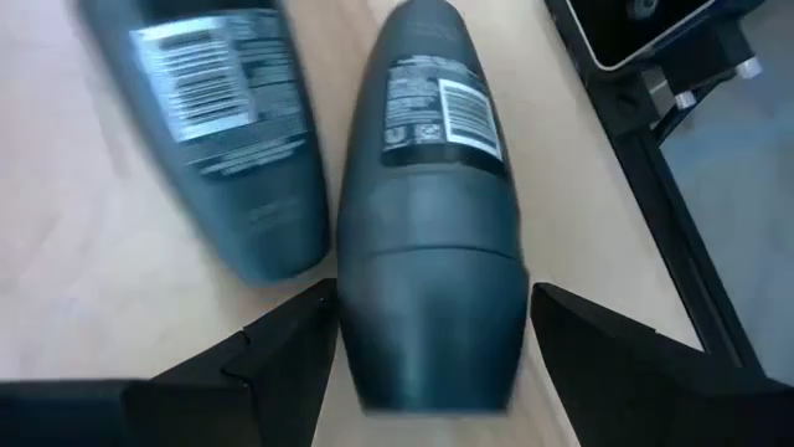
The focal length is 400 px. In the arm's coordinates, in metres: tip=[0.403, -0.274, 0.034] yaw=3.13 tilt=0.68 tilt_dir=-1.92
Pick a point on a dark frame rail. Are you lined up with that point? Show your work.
Dark frame rail: at (671, 212)
Spot straight below the gripper: (437, 297)
Offset right in the image ≈ 0.091 m
Offset up in the image ≈ 0.033 m
Image right, in the arm's axes = (cos(yaw), sin(yaw)) = (cos(3.13), sin(3.13)) = (-1.000, 0.012)
Image up, in the arm's axes = (-sin(yaw), cos(yaw)) = (-0.012, -1.000)
Move = offset right × image right + offset up × image up = 0.091 × (-1.000, 0.012) + 0.033 × (-0.012, -1.000) = (-0.091, -0.032) m
Goal = tip + move = (0.403, -0.274) + (-0.091, -0.032) = (0.312, -0.306) m
Length of the move = √((-0.091)² + (-0.032)²) = 0.096 m
Lined up (within 0.02 m)? 0.096 ≥ 0.02, so no
